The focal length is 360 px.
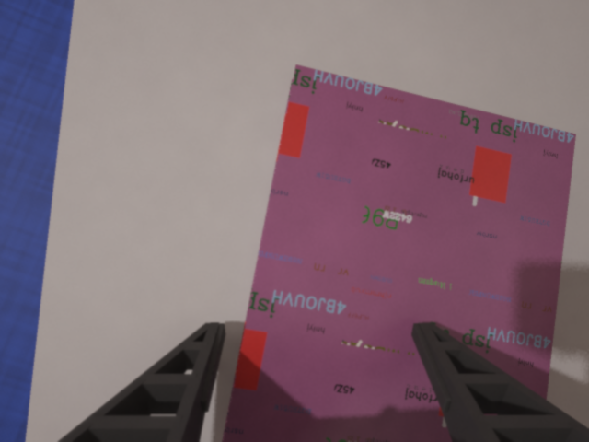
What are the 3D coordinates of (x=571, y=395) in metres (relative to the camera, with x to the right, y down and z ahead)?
(0.121, 0.076, 0.156)

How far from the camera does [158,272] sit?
0.137 m

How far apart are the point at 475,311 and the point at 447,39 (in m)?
0.119

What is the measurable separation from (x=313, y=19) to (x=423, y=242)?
104mm

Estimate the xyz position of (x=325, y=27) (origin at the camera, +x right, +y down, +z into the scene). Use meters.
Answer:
(0.013, -0.083, 0.153)

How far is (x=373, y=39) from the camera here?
156mm

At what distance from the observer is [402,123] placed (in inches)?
5.53

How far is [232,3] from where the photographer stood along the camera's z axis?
14.9 centimetres

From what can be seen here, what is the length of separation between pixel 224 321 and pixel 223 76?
9.8 centimetres

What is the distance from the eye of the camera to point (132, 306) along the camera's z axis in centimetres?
13.5

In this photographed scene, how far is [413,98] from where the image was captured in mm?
142

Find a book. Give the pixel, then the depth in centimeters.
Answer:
[394,258], 13.6 centimeters

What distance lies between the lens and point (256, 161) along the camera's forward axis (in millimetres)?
145

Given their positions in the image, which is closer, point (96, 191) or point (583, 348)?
point (96, 191)

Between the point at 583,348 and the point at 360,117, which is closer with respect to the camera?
the point at 360,117

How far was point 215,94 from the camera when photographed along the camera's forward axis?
0.476ft

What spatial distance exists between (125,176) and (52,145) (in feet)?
0.099
